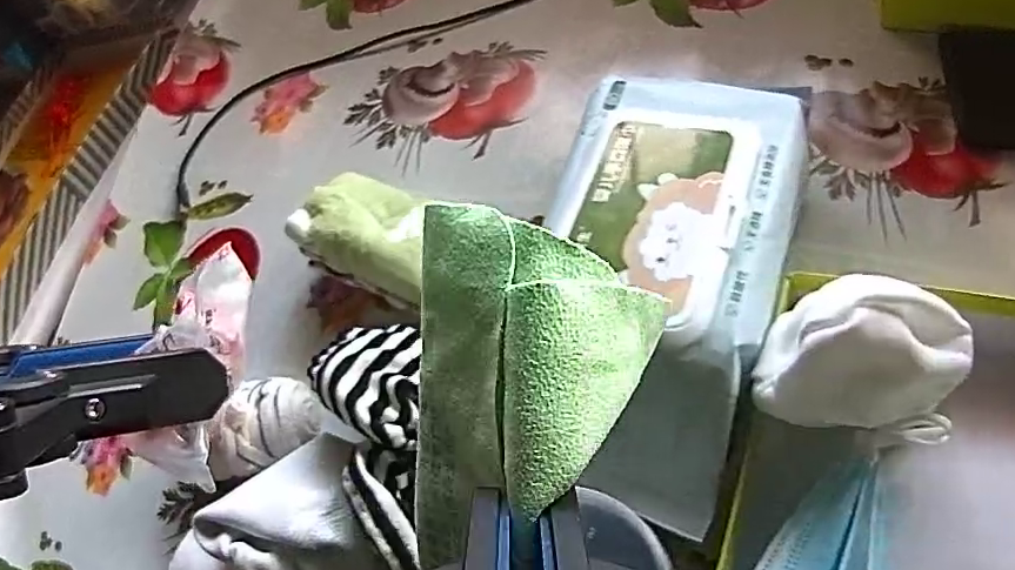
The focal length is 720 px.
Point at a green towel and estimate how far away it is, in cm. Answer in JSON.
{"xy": [353, 225], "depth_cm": 32.8}
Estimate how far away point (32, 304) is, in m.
0.485
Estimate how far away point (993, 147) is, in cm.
28.1
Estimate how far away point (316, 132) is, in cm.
43.5
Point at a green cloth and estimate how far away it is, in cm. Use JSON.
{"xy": [536, 346], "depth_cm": 11.4}
